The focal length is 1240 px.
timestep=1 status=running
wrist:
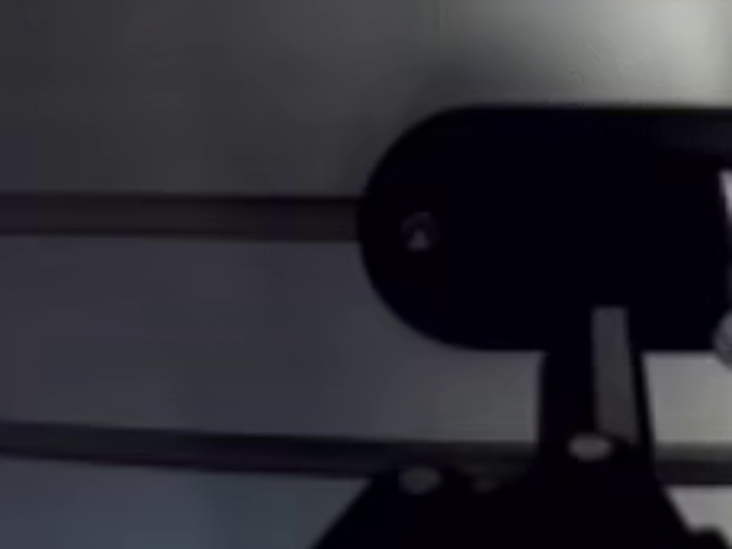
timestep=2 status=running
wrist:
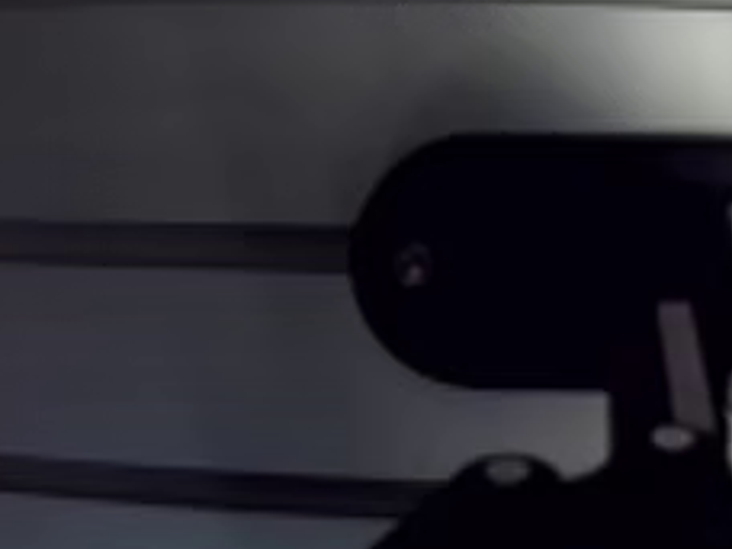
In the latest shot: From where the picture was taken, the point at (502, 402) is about 230 millimeters away.
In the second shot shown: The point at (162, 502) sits 249 millimeters from the camera.
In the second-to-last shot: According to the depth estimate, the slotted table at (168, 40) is 236 millimeters from the camera.
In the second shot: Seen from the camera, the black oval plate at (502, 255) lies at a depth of 210 millimeters.
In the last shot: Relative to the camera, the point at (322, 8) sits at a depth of 218 millimeters.
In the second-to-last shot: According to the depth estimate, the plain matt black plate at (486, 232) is 220 millimeters from the camera.
